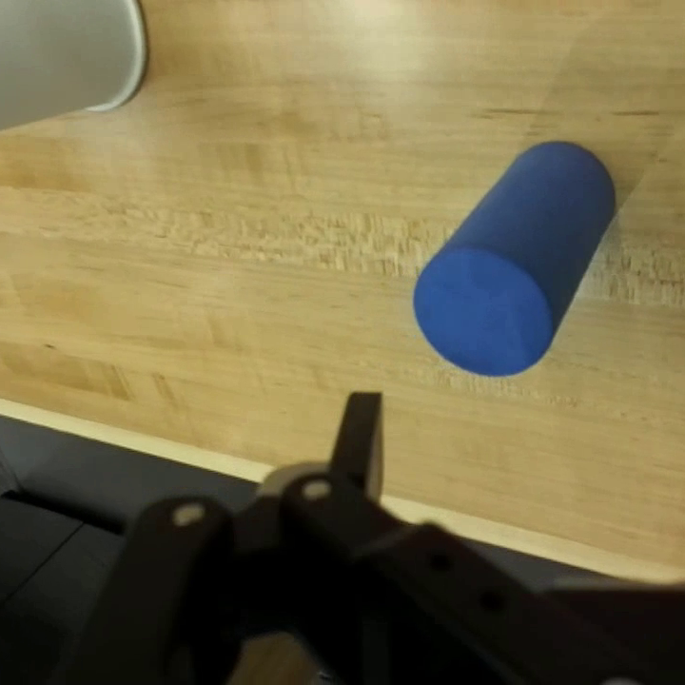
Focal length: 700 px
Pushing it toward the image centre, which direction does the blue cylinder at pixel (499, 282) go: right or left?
left
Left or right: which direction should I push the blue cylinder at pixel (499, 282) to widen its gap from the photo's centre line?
right
